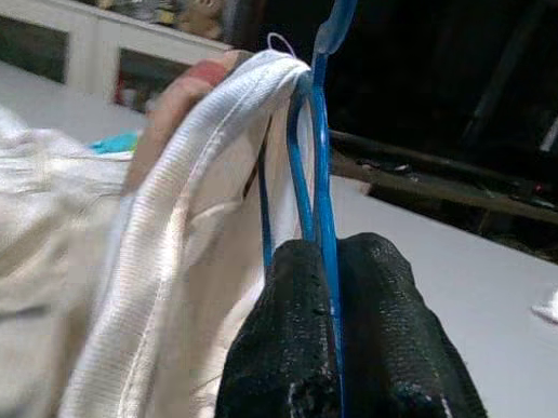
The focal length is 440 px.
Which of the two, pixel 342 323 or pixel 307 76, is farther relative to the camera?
pixel 307 76

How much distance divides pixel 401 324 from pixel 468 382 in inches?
0.48

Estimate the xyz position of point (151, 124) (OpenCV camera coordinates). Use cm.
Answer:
(-6.1, -4.0, 20.9)

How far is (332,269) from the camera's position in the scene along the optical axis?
83mm

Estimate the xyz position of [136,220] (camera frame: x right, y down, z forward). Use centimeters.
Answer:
(-4.2, 0.3, 13.1)

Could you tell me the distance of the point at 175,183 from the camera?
0.137m

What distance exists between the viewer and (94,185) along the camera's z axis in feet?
1.378

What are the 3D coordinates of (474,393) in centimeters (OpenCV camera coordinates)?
(2.8, 2.6, 6.1)

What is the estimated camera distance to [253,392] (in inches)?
2.31

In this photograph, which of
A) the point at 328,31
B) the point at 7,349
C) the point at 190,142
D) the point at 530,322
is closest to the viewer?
the point at 328,31

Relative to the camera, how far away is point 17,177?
380mm

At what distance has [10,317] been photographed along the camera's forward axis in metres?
0.246

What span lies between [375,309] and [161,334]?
78mm

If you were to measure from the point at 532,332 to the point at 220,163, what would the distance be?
1.644ft

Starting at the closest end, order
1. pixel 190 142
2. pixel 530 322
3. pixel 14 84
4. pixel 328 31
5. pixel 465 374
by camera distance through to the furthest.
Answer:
pixel 465 374 < pixel 328 31 < pixel 190 142 < pixel 530 322 < pixel 14 84

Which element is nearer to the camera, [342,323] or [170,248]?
[342,323]

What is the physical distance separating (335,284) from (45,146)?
44.1cm

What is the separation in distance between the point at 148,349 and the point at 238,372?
0.227ft

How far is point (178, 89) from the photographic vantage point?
21.4cm

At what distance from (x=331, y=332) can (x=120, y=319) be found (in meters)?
0.077

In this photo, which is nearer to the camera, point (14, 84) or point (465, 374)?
point (465, 374)

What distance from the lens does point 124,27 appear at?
1249mm

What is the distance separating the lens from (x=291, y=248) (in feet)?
0.270
